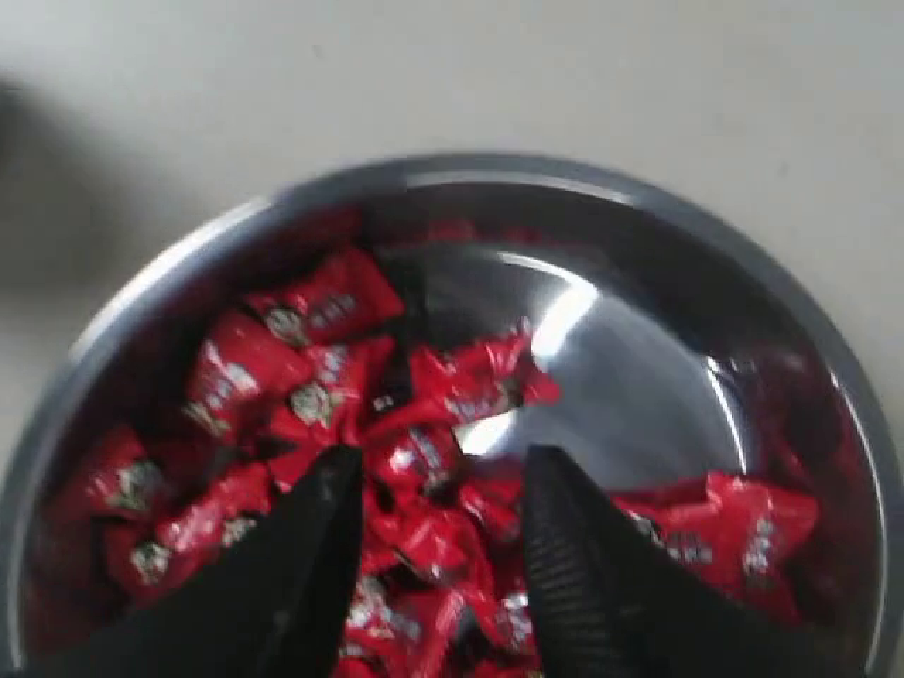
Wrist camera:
What's the depth of the red candy at (346,297) in this frame?
A) 0.046 m B) 0.095 m C) 0.192 m
C
Before I do anything, I need to know how wide the red candy at (346,297) is.
A) 0.041 m B) 0.020 m C) 0.086 m D) 0.178 m
B
real length of the red candy at (346,297)?
A) 0.034 m B) 0.062 m C) 0.010 m D) 0.018 m
A
